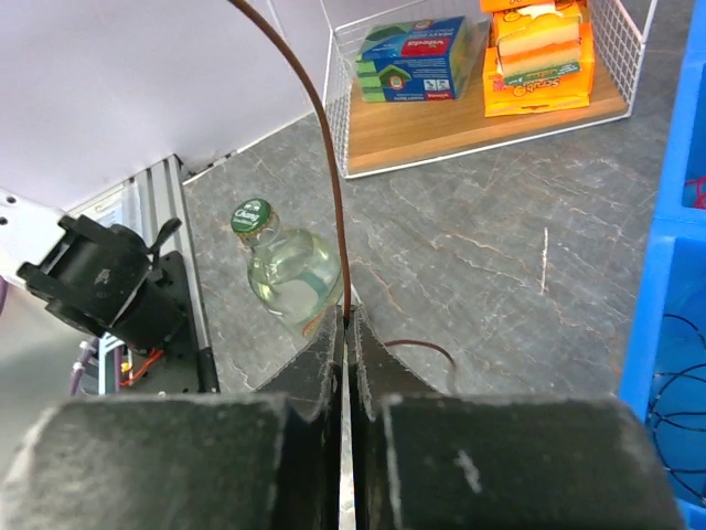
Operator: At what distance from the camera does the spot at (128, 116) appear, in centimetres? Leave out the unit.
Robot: 59
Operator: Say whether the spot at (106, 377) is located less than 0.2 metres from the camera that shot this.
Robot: no
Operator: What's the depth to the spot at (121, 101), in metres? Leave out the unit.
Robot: 0.58
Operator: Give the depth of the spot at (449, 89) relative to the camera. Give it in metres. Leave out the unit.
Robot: 0.49
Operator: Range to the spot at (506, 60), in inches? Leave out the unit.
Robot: 16
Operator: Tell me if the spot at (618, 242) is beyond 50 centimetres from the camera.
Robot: no
